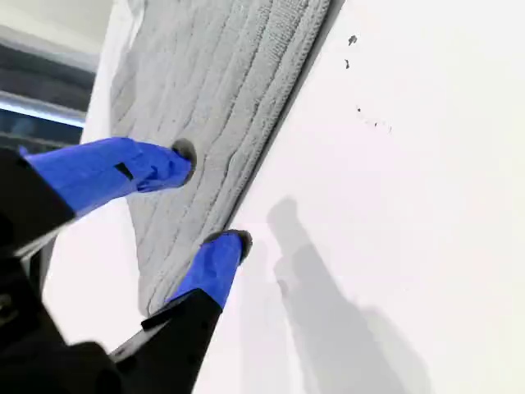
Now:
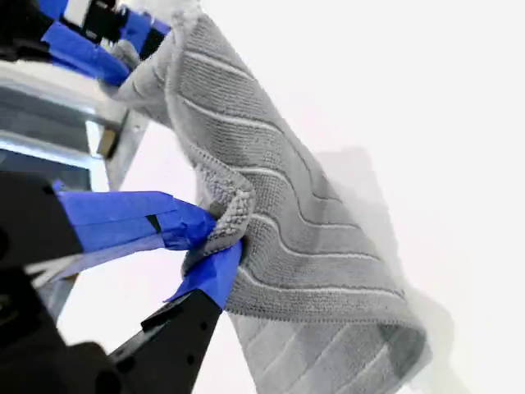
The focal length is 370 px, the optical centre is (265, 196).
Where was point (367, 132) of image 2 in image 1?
out of view
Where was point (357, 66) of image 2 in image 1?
out of view
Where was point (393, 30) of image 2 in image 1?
out of view
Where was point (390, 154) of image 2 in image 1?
out of view
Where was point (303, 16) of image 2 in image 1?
out of view
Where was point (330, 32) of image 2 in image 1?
out of view
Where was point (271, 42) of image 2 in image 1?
out of view
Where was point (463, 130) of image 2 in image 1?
out of view
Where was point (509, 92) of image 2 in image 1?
out of view
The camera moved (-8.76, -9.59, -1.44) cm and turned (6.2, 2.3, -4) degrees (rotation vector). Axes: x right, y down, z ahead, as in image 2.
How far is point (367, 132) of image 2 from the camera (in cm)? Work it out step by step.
Same point in image 1: out of view, so can't triangulate
Depth by eye ≈ 25.3 cm
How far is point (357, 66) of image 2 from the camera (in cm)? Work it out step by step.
Same point in image 1: out of view, so can't triangulate
Depth by eye ≈ 27.6 cm
